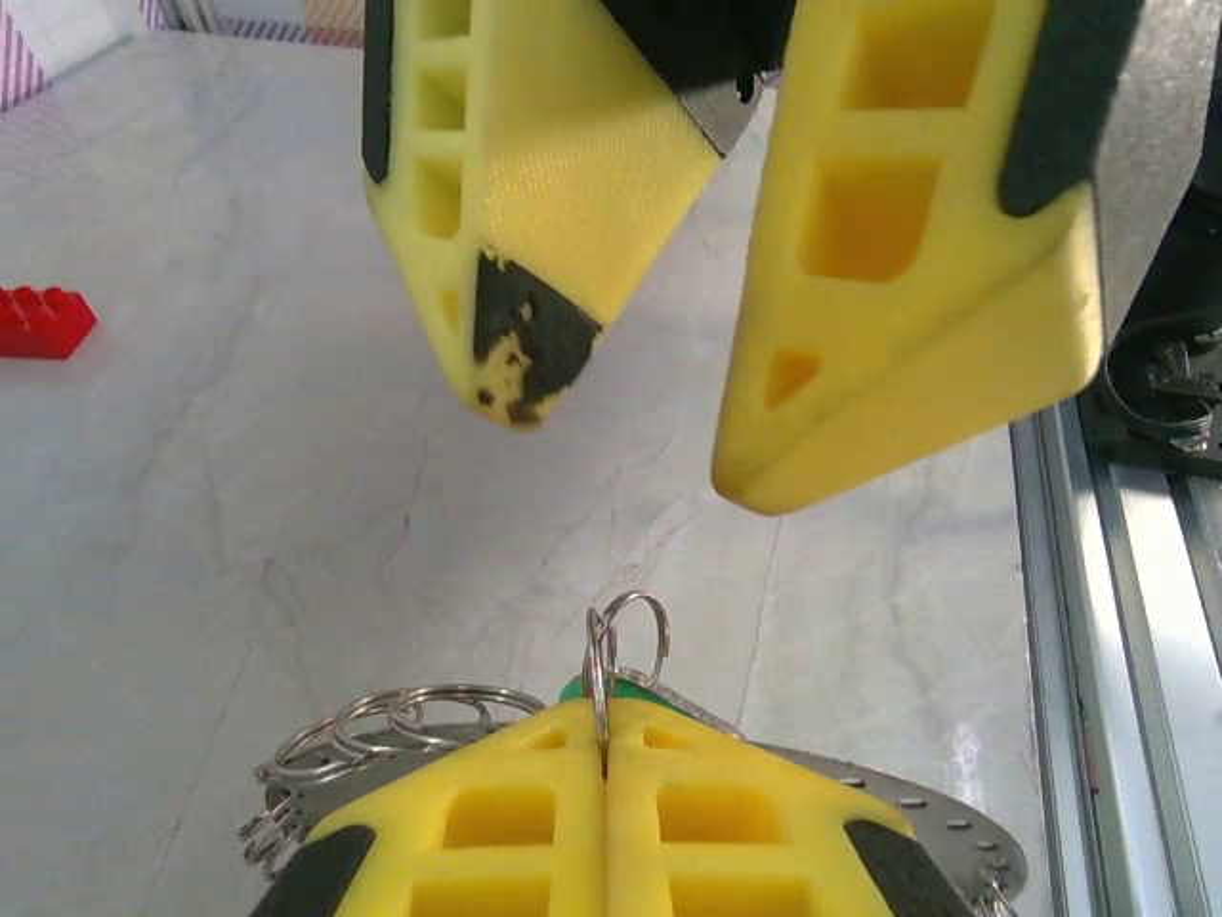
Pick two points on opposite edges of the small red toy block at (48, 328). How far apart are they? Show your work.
Physical size ≈ 3.6 cm
Endpoints: (48, 289), (48, 358)
Size in pixels = 358 - 289 = 69 px
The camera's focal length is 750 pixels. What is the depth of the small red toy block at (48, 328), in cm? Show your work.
Distance = focal length * physical size / size in pixels = 750 * 3.6 / 69 = 39.1 cm
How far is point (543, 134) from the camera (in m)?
0.093
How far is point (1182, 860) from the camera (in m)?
0.216
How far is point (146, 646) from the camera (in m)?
0.268
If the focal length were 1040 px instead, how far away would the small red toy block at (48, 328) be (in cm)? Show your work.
Distance = focal length * physical size / size in pixels = 1040 * 3.6 / 69 = 54.3 cm
